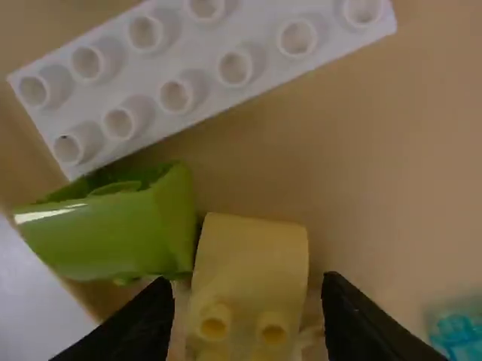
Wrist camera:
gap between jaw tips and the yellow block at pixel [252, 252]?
21 millimetres.
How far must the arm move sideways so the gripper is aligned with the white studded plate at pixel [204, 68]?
Left by 12 millimetres.
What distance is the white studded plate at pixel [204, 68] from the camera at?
76 millimetres.
